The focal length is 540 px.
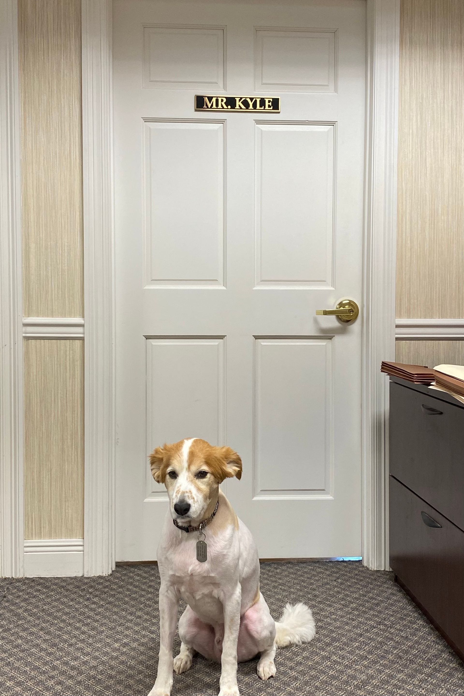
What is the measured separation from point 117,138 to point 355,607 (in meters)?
2.06

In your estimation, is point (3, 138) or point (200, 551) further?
point (3, 138)

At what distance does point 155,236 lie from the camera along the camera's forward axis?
2.29m

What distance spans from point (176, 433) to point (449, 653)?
1255 millimetres

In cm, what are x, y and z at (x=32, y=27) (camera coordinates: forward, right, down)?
(214, -80, -128)

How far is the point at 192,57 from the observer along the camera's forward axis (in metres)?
2.25

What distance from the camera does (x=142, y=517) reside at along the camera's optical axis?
2.30 meters

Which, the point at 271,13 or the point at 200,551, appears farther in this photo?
the point at 271,13

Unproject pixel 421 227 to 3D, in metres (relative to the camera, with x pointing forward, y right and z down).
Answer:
(2.26, 0.80, -0.51)

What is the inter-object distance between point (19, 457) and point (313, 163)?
5.73 ft

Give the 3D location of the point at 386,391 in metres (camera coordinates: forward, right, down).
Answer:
(2.27, 0.65, 0.18)

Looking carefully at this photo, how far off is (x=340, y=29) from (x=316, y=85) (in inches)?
9.7

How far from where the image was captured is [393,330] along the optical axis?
89.0 inches

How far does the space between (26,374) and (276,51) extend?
1.70m

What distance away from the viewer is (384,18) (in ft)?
7.16

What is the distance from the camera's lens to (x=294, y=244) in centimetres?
232

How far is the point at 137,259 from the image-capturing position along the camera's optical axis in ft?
7.48

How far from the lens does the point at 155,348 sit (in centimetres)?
230

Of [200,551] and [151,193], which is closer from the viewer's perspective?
[200,551]

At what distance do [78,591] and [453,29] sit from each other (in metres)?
2.71

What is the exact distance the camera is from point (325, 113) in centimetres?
229
